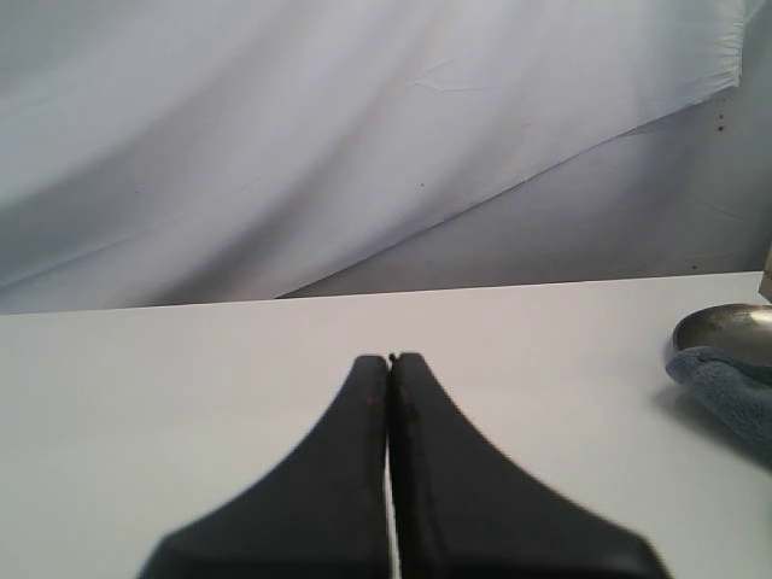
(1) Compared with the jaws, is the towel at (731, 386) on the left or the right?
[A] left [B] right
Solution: B
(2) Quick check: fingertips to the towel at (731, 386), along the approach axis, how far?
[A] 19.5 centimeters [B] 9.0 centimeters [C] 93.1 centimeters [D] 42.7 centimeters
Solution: A
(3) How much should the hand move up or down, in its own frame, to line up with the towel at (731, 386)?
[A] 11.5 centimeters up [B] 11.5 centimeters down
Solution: B
